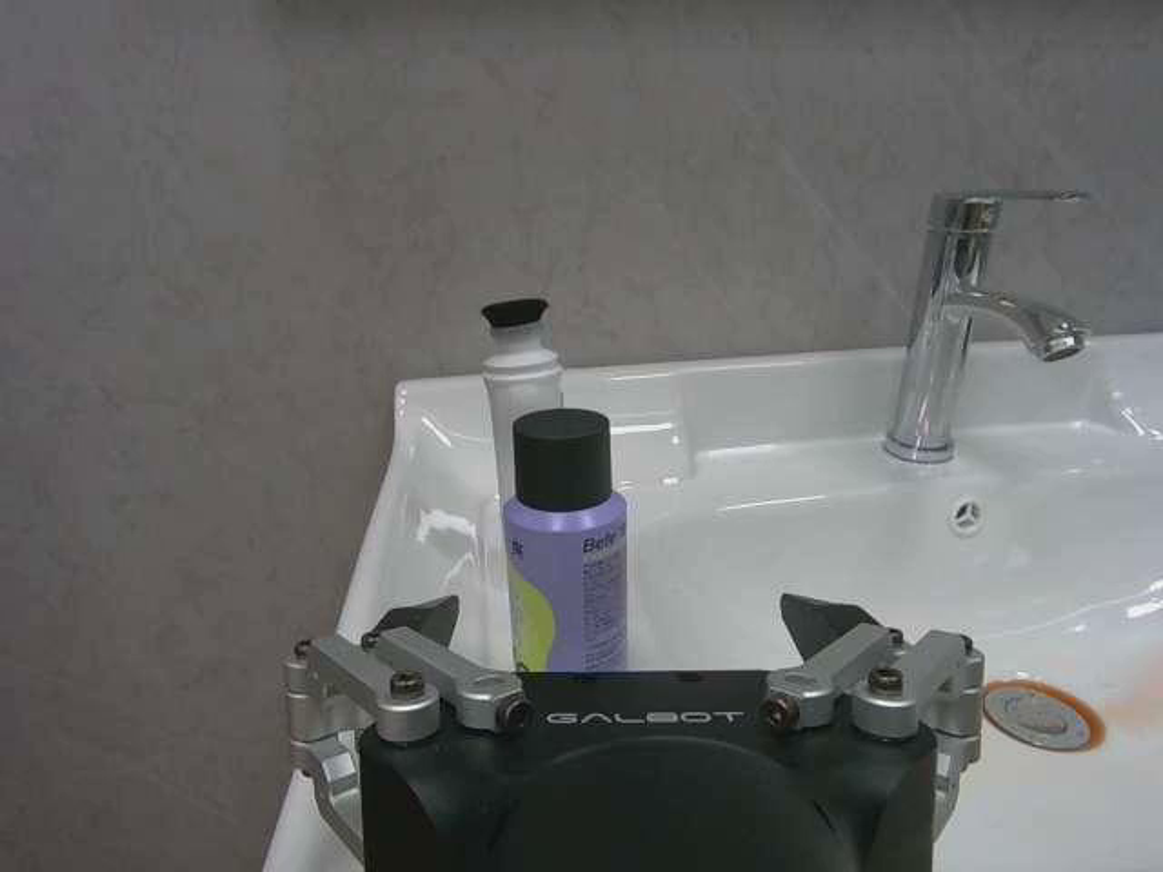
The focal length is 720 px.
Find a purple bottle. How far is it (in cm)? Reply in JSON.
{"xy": [567, 513], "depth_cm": 24.1}
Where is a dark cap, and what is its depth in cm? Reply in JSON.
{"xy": [558, 444], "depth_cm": 23.6}
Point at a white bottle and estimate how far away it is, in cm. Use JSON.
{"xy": [522, 371], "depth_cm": 34.2}
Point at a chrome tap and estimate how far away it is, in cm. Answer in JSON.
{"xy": [964, 218], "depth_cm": 47.6}
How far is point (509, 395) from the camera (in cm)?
34.4
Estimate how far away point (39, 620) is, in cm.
55.9
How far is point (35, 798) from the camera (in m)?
0.61
